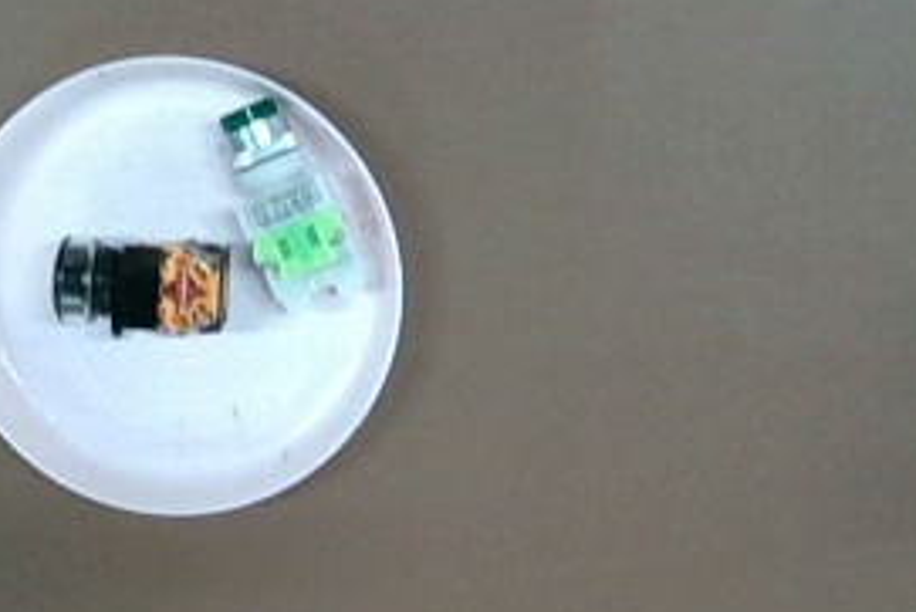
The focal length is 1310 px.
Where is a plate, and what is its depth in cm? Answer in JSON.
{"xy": [153, 424], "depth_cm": 54.5}
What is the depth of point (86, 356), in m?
0.543
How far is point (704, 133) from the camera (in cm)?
52.5
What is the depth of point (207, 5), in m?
0.525
